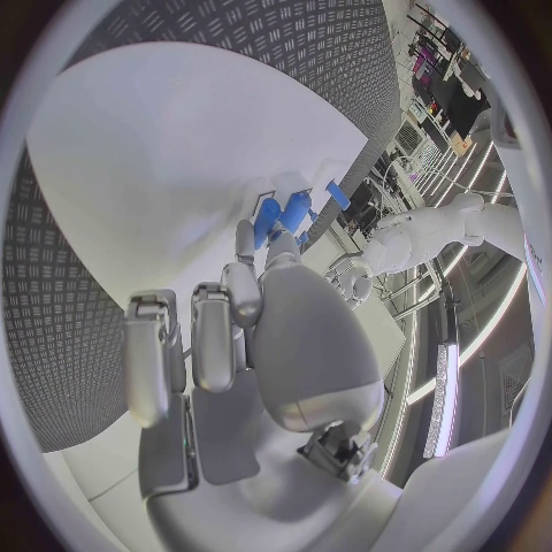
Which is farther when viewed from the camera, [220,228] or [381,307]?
[381,307]

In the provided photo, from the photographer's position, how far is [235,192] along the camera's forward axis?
0.343 feet

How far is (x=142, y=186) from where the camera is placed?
0.054m

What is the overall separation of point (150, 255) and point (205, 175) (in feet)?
0.185

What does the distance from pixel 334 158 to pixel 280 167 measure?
11.3 cm

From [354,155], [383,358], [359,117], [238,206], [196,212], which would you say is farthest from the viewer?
[383,358]

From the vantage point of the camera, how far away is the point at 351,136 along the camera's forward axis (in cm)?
16.8

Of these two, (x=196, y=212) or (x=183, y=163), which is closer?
(x=183, y=163)

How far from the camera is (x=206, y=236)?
0.115 m

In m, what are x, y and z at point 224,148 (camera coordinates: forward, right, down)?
(0.074, -0.026, -0.057)

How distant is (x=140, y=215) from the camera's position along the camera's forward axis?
6.3 centimetres

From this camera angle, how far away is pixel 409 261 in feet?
0.919

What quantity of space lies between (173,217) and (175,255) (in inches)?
1.20

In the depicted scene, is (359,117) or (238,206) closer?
(238,206)

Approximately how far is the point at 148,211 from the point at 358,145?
0.304m

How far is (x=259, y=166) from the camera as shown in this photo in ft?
0.333

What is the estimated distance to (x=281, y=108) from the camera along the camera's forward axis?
0.076 meters

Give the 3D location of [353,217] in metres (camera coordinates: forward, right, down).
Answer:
(1.695, 1.021, -0.568)

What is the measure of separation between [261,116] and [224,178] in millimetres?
39

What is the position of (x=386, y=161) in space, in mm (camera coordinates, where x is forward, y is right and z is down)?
(504, 521, -409)

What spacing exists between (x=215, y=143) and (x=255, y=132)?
0.027 metres

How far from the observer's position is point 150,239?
7.7 cm

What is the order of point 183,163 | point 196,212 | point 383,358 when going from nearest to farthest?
point 183,163 < point 196,212 < point 383,358
